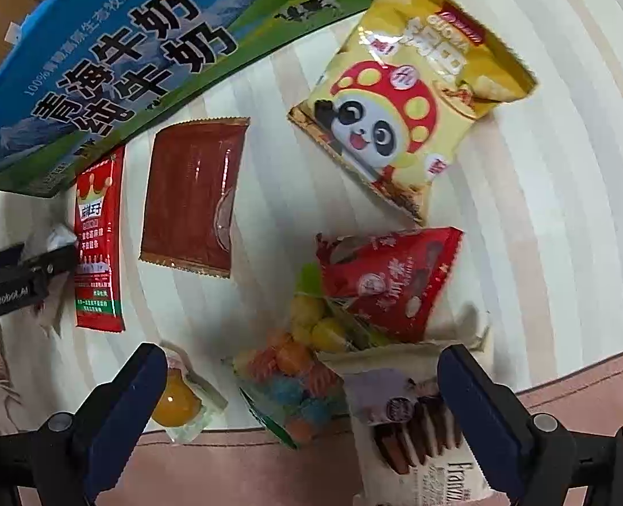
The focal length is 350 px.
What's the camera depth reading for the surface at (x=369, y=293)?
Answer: About 146 mm.
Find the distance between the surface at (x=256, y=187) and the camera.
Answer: About 173 mm.
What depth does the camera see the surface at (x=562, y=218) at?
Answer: About 131 mm.
